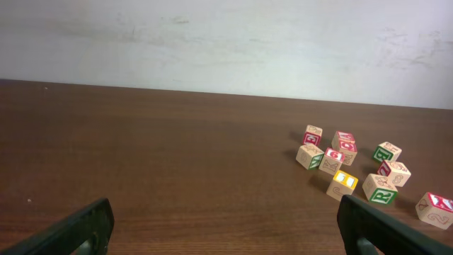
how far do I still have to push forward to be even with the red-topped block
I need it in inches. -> The forward offset of the red-topped block from the gripper's fingertips along the gripper's axis is 6.3 inches.
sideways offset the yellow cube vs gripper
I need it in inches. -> Measured left/right from the fingertips, the yellow cube sits 6.6 inches to the right.
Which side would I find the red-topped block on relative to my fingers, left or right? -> Horizontally, the red-topped block is offset from the gripper to the right.
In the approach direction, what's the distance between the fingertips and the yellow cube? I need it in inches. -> Ignoring sideways offset, the yellow cube is ahead of the fingertips along the tool axis by 7.5 inches.
